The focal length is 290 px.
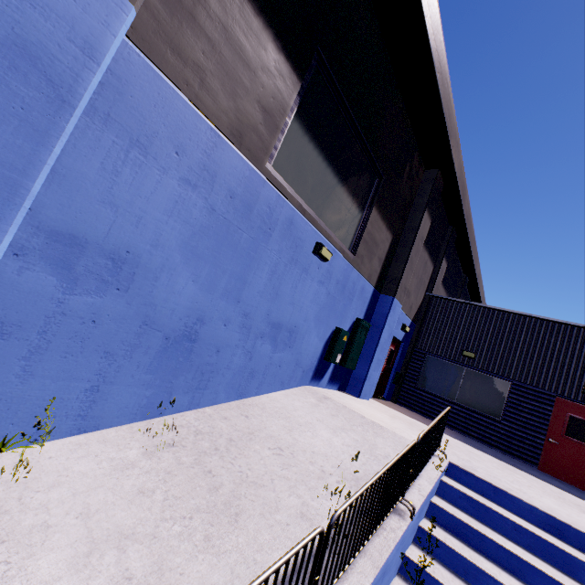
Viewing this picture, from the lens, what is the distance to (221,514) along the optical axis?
3.16 meters

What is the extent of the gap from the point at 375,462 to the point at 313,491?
1551 mm

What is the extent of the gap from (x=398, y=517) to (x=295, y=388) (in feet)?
12.6

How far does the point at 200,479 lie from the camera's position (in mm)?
3586

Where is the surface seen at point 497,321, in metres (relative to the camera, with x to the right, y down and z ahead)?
(8.10, 1.14, 11.54)

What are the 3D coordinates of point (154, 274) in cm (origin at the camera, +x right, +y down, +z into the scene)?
(-195, -25, 414)

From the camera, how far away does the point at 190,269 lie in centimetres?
454

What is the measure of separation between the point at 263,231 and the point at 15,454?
14.8ft

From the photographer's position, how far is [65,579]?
2240 mm

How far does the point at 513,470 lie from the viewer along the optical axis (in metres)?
7.50

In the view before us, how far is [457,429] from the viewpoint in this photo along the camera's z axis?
1111cm

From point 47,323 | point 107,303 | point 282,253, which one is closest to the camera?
point 47,323

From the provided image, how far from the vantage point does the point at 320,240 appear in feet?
22.6

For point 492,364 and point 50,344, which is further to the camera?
point 492,364

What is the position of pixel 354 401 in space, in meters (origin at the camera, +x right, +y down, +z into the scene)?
(1.75, 3.10, 8.30)

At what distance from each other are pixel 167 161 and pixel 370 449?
5.71 meters

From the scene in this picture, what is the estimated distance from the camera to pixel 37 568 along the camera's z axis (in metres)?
2.27

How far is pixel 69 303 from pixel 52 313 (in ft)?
0.64

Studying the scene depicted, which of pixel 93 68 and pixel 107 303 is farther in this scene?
pixel 107 303

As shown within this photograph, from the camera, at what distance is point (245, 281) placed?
17.8 feet

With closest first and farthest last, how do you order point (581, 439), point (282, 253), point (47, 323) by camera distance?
point (47, 323) < point (282, 253) < point (581, 439)

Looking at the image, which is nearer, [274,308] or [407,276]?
[274,308]

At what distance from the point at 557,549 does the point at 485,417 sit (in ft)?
24.5
